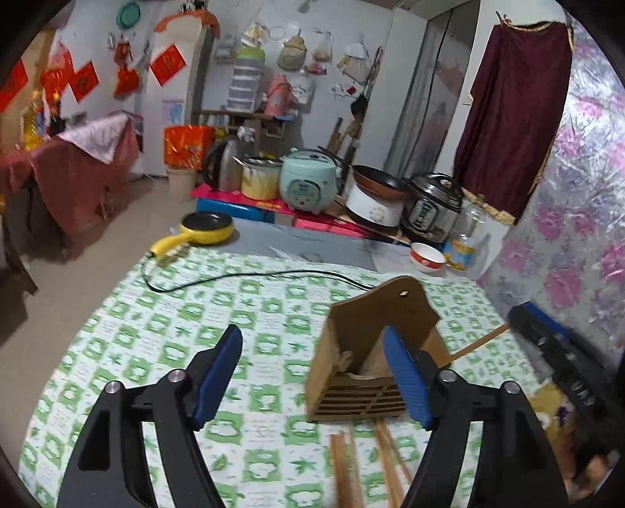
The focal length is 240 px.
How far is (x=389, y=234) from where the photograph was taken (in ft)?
2.90

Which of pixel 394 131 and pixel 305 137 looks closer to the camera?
pixel 394 131

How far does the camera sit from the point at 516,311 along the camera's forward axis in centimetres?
13.2

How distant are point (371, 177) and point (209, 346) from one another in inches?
33.69

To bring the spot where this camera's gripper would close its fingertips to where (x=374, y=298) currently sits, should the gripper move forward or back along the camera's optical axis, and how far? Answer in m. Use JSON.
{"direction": "forward", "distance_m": 0.108}

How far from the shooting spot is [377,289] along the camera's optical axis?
0.23m

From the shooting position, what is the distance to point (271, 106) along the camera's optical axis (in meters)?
1.61

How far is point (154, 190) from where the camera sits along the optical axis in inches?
70.58

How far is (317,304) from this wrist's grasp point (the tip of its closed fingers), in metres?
0.34

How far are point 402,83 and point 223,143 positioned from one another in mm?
1782

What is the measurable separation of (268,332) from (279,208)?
0.60 metres

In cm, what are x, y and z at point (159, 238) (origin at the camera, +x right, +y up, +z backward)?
(-96.5, 17.5, -128.1)

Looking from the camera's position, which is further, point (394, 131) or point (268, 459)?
point (394, 131)

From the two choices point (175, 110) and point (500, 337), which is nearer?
point (500, 337)

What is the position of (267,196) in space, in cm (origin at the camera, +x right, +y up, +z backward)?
(-18.0, 27.1, -89.3)

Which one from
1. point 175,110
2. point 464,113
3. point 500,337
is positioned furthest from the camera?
point 175,110

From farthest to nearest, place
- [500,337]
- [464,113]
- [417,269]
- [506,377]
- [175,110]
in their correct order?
1. [175,110]
2. [464,113]
3. [417,269]
4. [500,337]
5. [506,377]

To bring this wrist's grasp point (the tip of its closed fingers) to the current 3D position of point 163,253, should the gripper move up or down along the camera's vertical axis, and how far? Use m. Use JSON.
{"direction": "up", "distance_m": 0.065}

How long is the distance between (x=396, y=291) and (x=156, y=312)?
1.236 feet

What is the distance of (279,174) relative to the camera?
84.9cm

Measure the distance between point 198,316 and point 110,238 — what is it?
1419 millimetres

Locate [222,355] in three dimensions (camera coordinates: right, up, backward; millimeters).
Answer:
(-37, -35, -86)

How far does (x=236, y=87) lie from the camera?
4.862 ft

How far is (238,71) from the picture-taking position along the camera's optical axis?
1388 mm

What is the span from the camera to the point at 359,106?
1.83 meters

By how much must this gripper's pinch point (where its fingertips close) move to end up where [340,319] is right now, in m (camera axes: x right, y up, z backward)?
(0.028, -0.020, -0.117)

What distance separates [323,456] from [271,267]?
0.40m
